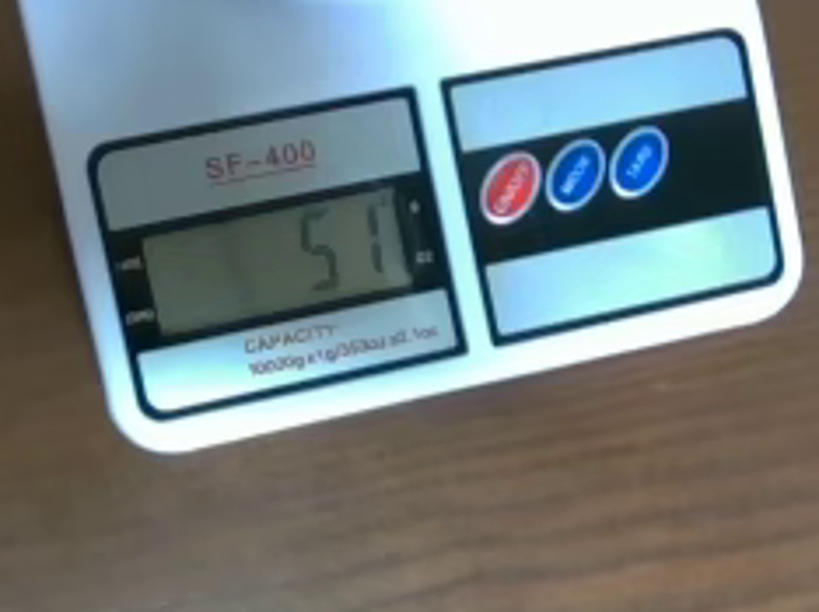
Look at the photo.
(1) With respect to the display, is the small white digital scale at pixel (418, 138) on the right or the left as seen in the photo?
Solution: Right.
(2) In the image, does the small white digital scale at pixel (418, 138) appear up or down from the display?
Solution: Up.
